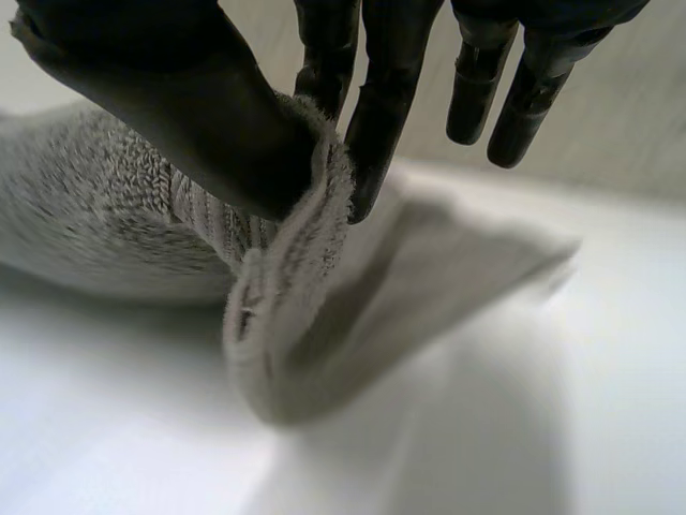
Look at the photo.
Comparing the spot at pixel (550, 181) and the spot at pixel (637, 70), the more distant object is the spot at pixel (550, 181).
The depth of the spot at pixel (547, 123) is 56.9 centimeters.
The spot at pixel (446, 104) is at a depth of 62.0 centimeters.
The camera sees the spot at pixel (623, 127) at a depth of 53.2 centimeters.
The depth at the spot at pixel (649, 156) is 53.0 centimeters.
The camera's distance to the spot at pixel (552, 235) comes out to 43.5 centimeters.
